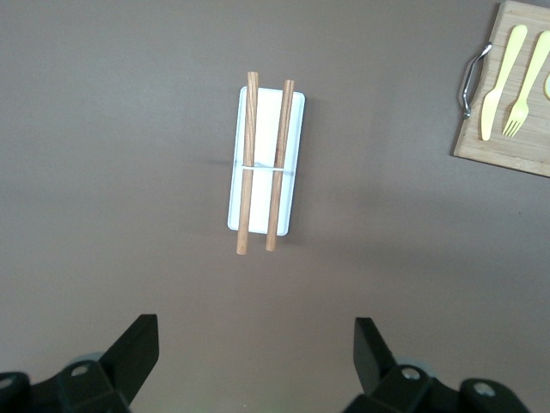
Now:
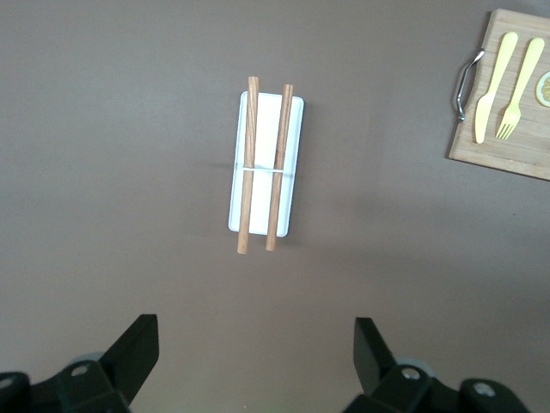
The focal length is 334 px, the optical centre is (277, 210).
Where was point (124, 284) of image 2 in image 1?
[121, 283]
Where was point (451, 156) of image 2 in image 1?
[456, 153]
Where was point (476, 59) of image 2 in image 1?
[483, 53]
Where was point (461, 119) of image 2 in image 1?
[467, 115]
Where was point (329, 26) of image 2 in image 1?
[331, 18]
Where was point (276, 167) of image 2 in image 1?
[276, 165]
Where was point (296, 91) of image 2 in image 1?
[296, 87]
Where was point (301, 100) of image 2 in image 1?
[302, 95]
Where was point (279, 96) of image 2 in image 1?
[280, 92]
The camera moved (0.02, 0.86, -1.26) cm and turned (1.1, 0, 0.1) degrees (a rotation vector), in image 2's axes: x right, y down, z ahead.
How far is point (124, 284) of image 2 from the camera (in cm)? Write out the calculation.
In image 1: (121, 283)
Lens distortion: small
With the camera's turn undone = (121, 283) rotated by (-1.1, 0, -0.1) degrees = (120, 290)
Disparity in y = 290 - 284 = 6 px, too small to triangulate
Depth ~ 62.0 cm
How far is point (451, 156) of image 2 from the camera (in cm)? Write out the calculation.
In image 1: (456, 153)
Lens distortion: small
With the camera's turn undone = (456, 153) rotated by (-1.1, 0, -0.1) degrees = (455, 159)
Disparity in x = 455 - 451 = 4 px, too small to triangulate
Depth ~ 56.1 cm
